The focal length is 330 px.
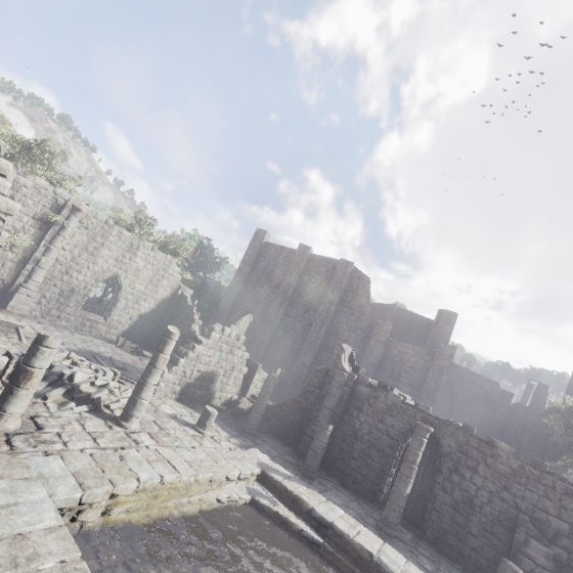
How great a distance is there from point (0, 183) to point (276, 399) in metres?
23.3

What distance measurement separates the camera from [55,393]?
31.4ft

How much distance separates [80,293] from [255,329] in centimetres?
1512

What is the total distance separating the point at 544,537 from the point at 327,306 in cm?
1980

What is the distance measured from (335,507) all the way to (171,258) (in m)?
19.2

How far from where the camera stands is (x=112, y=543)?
6.02m

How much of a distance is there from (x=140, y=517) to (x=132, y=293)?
58.1ft

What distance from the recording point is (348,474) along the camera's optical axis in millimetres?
15265

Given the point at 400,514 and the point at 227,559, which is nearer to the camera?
the point at 227,559

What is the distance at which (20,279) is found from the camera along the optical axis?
667 inches

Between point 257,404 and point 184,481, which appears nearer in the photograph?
point 184,481

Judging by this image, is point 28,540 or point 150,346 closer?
point 28,540

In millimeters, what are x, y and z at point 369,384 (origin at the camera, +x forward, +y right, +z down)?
(16478, 4155, 4917)

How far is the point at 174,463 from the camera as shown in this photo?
865cm

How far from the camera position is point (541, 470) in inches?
490

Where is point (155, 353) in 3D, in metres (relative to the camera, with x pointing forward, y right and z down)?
(10.50, -4.28, 2.20)

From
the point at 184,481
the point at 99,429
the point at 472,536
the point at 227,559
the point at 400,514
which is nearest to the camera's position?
the point at 227,559

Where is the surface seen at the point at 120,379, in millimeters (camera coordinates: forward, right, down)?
(13726, -7090, 3969)

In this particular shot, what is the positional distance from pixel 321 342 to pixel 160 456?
21379mm

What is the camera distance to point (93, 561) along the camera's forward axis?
549 centimetres

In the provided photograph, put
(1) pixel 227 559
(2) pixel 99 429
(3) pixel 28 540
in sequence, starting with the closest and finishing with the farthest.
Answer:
(3) pixel 28 540 → (1) pixel 227 559 → (2) pixel 99 429

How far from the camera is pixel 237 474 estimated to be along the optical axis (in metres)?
10.1

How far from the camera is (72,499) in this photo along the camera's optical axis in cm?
593
